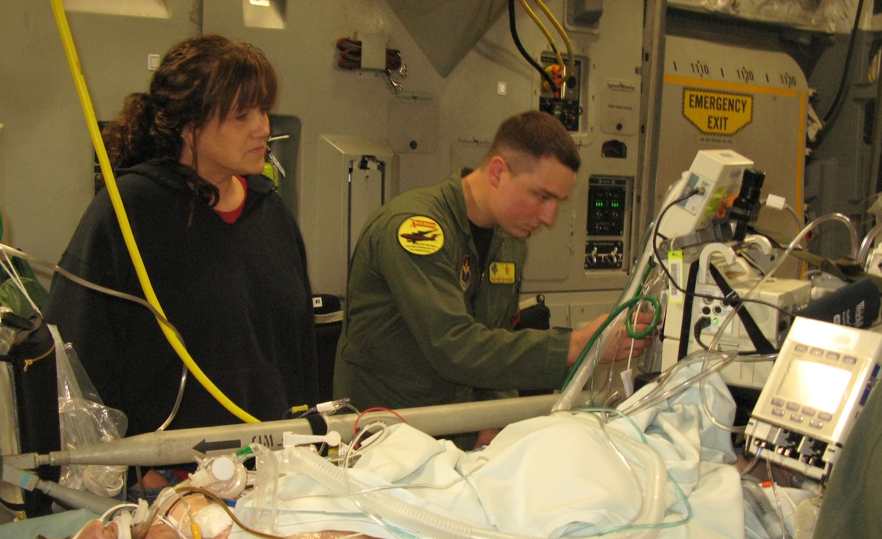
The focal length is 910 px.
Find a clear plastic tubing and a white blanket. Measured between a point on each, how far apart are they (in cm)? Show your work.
Clear plastic tubing: pixel (471, 529), depth ≈ 146.2 cm
White blanket: pixel (544, 475), depth ≈ 152.8 cm
Offset in the image plane ≈ 14.4 cm
Depth offset = 152.8 − 146.2 = 6.6 cm
Distance = √(offset in the image plane² + depth offset²) = √(14.4² + 6.6²) = 15.8 cm
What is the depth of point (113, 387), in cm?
217.1
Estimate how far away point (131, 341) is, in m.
2.246
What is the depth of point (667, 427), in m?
1.720
